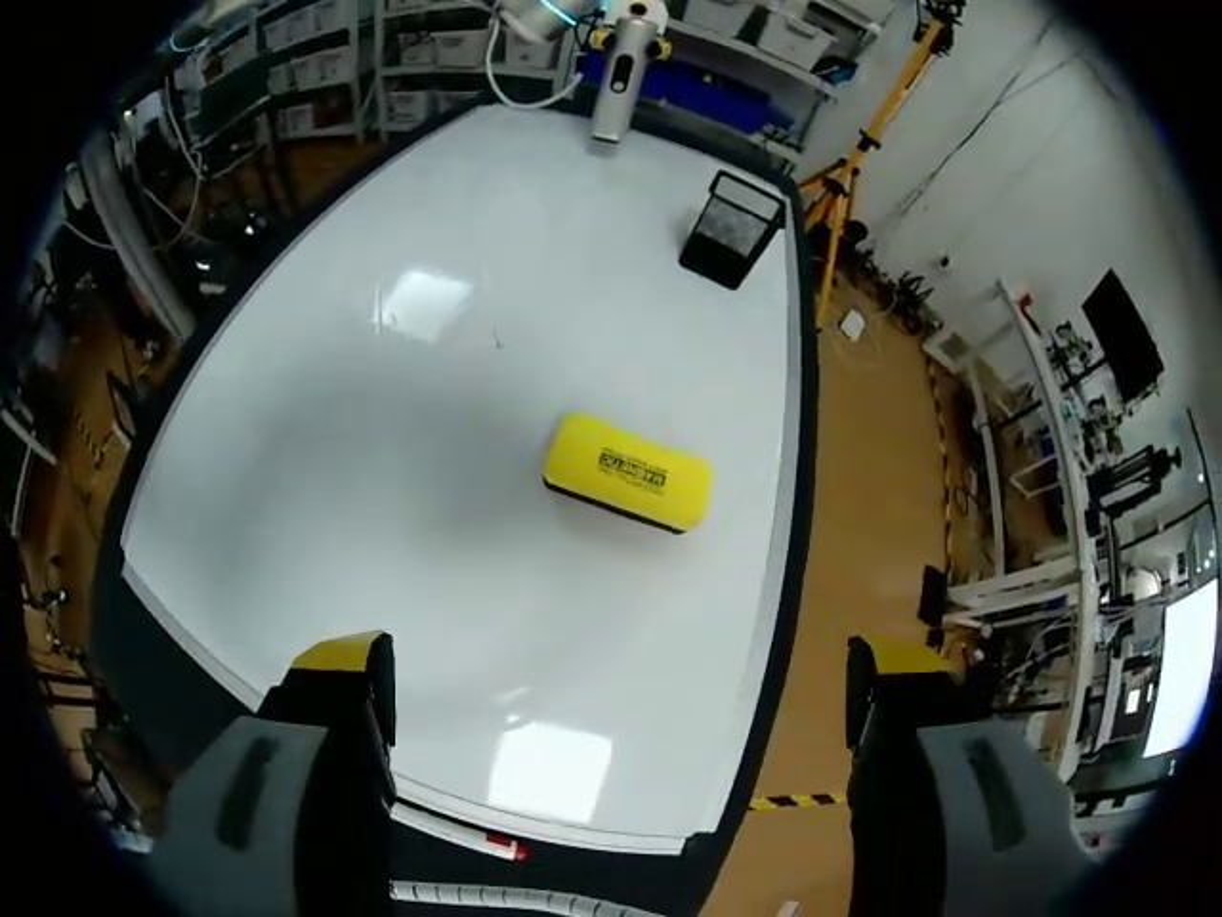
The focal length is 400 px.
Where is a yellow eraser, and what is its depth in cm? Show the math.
Pixel: (604, 467)
Endpoints: (553, 445), (706, 503)
Apparent span = √((706 − 553)² + (503 − 445)²) = 164 px
True span ≈ 10.8 cm
Depth = focal length × true span / apparent span = 400 × 10.8 / 164 = 26.3 cm
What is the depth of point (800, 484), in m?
0.320
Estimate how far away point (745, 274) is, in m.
0.375
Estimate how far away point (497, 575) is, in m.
0.241
